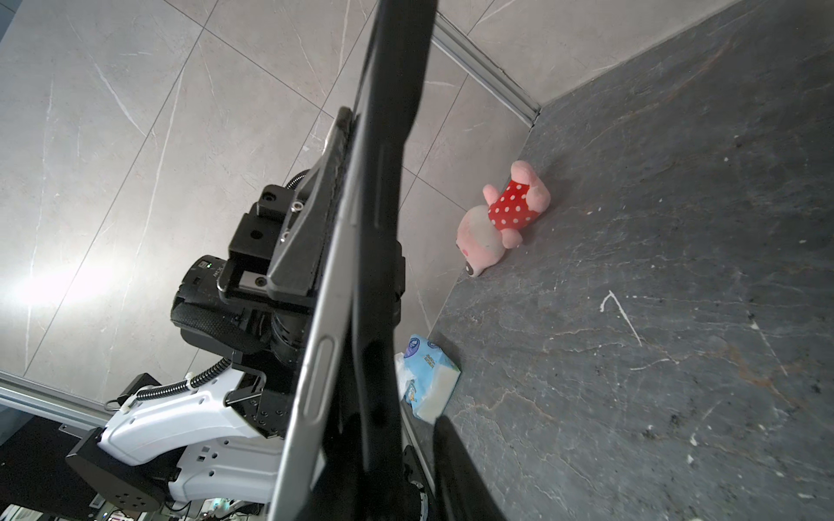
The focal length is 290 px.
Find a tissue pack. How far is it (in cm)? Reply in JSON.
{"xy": [426, 380], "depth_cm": 49.5}
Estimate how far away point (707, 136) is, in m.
0.313
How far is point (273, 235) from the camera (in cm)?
16.3
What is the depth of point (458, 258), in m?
0.750
